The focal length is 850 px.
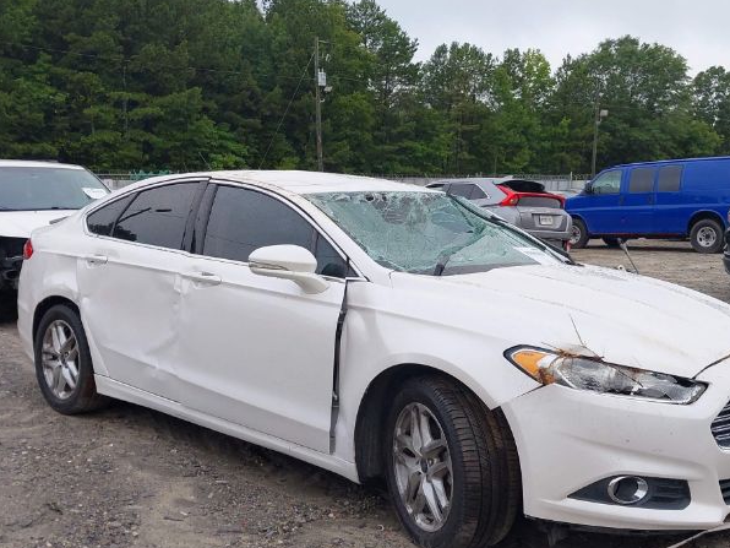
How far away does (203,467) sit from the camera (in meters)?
4.57

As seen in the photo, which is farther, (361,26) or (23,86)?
(361,26)

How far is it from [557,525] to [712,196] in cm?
1509

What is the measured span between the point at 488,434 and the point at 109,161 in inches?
2205

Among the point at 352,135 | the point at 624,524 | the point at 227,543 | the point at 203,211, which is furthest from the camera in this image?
the point at 352,135

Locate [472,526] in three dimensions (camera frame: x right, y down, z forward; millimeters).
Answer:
(412, 971, 3205)

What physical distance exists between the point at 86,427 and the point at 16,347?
2.79 metres

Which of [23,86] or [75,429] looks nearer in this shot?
[75,429]

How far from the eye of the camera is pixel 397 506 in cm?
358

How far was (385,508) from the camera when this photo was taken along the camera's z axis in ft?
13.0

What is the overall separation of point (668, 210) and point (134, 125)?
46173 mm

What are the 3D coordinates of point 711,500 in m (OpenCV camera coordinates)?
(1.28, 0.84, 3.03)

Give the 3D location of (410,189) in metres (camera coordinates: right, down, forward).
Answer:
(0.26, -0.48, 4.82)

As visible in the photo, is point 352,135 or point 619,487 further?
point 352,135

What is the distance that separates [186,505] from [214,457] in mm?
684

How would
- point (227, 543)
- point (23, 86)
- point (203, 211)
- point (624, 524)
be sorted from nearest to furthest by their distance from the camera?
1. point (624, 524)
2. point (227, 543)
3. point (203, 211)
4. point (23, 86)

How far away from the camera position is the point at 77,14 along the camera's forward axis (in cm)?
5820

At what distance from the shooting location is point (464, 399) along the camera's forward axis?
325cm

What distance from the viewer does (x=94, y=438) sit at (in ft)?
16.6

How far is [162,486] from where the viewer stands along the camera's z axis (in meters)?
4.31

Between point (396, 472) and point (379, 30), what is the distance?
7573 cm

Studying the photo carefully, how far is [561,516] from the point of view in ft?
10.0

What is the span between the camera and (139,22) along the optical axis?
57500 millimetres
